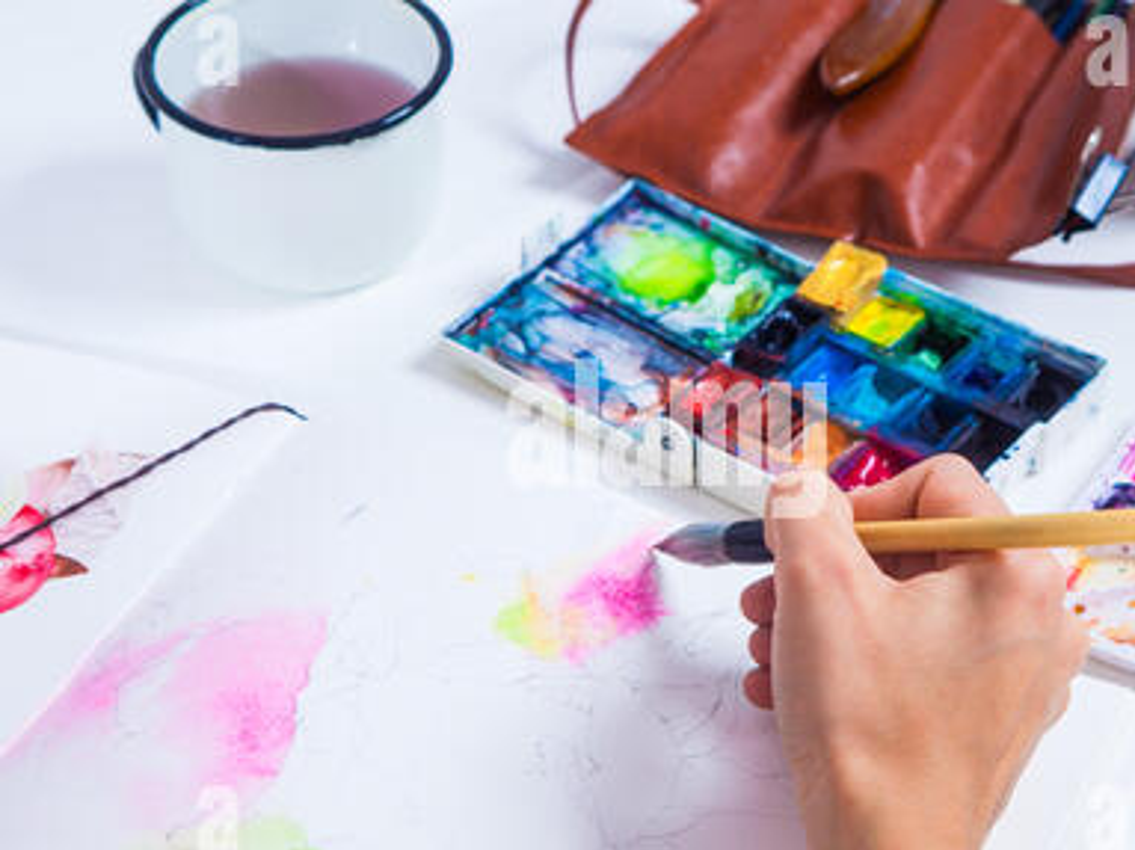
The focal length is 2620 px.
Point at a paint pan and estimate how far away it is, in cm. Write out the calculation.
Pixel: (766, 353)
Endpoints: (463, 318), (1086, 407)
Size in the image = √((1086 − 463)² + (407 − 318)²) = 629 px
Actual size ≈ 19.7 cm
Depth = focal length × actual size ÷ size in the image = 2620 × 19.7 ÷ 629 = 82.1 cm
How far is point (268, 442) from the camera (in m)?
0.786
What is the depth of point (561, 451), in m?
0.801
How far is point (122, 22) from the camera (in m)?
0.989
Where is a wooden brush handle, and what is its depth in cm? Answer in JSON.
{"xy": [1071, 528], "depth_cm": 64.6}
